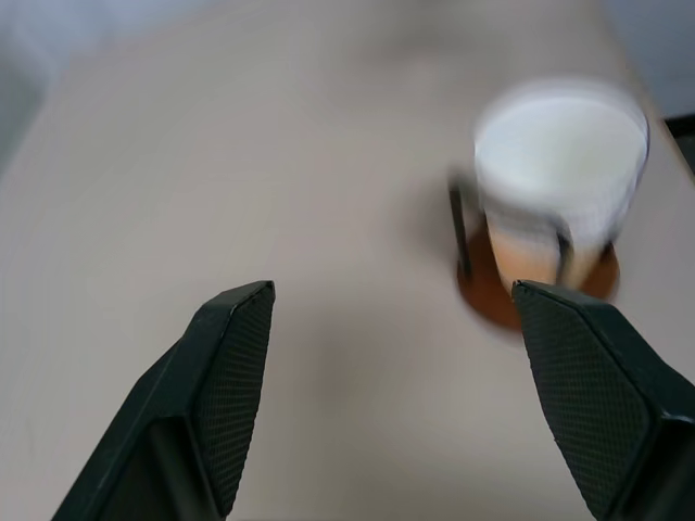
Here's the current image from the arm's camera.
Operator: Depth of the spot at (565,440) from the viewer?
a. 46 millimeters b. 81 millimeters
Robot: b
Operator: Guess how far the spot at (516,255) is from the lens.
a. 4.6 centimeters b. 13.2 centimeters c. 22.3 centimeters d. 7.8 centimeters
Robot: c
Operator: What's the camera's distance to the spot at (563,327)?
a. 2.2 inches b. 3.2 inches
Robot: b
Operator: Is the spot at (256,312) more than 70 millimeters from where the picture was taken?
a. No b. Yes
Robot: b
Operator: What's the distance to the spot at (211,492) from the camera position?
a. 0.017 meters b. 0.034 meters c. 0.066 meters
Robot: c
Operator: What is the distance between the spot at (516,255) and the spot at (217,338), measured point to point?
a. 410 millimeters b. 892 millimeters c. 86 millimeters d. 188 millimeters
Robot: d
